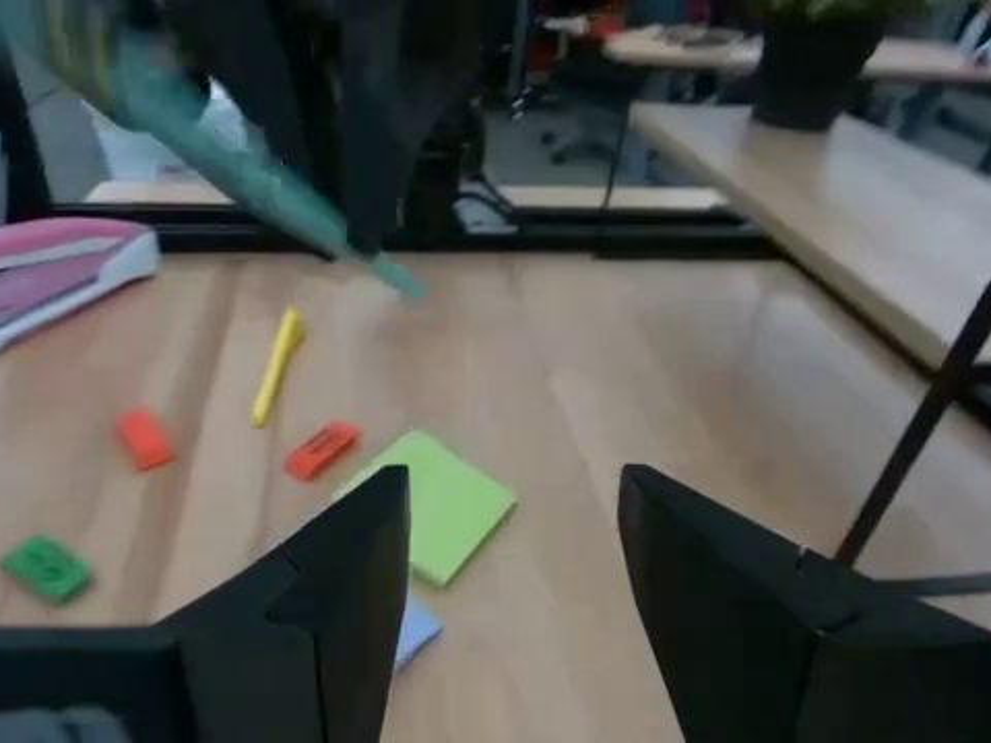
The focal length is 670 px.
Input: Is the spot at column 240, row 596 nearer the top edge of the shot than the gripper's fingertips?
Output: no
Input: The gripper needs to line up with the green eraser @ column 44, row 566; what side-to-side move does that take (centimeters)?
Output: left 20.4cm
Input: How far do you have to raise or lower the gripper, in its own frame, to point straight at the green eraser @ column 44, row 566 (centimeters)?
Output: down 14.2cm
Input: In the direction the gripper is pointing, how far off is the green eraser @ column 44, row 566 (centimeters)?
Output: 16.9cm
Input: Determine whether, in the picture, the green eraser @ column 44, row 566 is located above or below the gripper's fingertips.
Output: below
